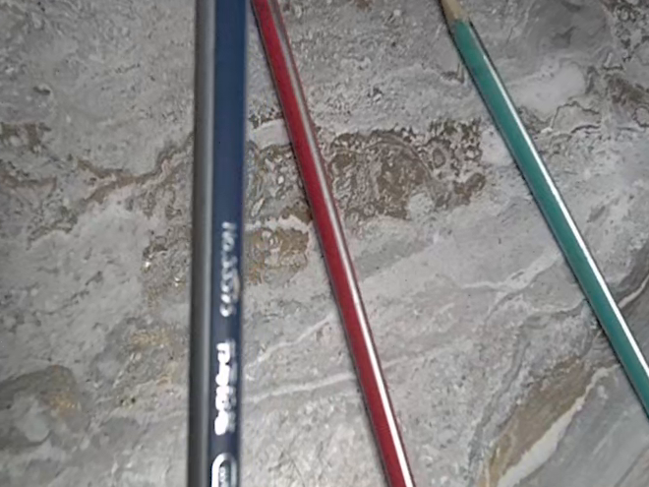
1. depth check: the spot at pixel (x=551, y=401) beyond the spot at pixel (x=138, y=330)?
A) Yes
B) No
A
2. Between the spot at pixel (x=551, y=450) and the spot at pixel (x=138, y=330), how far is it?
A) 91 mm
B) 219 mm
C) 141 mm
C
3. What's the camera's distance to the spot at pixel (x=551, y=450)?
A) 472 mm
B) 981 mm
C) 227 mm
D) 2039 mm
C
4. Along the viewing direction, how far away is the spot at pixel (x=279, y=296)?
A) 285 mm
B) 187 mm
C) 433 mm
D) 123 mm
B
